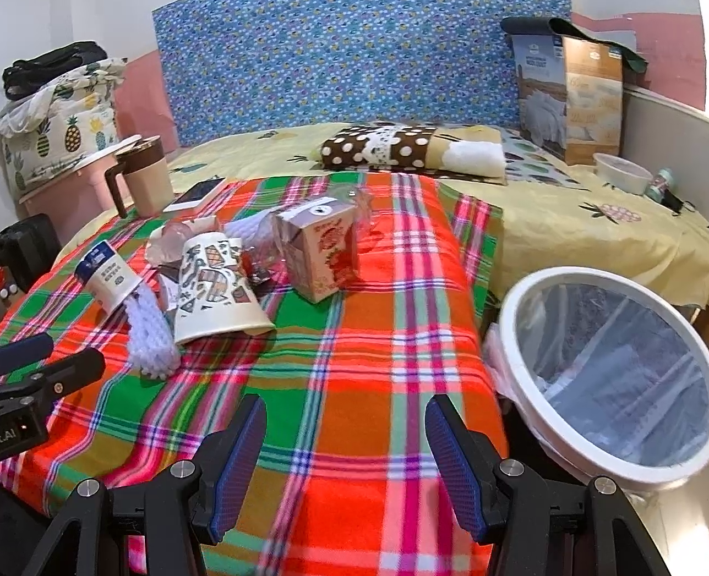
Operator: Compute the depth of the point at x=550, y=366 in camera coordinates. Report lengths in mm.
Robot: About 355 mm.
Operator: How far back from the lens is the point at x=500, y=390? Report lengths in mm.
Robot: Depth: 206 mm.
Operator: For this image, determine the depth of the drink carton at x=320, y=253. Report lengths in mm.
Robot: Around 254 mm.
Operator: At what distance from the camera does the liner at x=609, y=372 appear? Report lengths in mm.
Robot: Somewhere near 302 mm.
Operator: What is the distance between the camera and the point at x=125, y=122? Report lengths in mm.
Robot: Its depth is about 1317 mm.
Operator: The point at x=628, y=294 is less than 500 mm from camera, true? Answer yes or no.
Robot: yes
Operator: How far do you reckon the drink carton at x=320, y=253 is from the liner at x=609, y=372? Report lengths in mm.
Robot: About 346 mm.
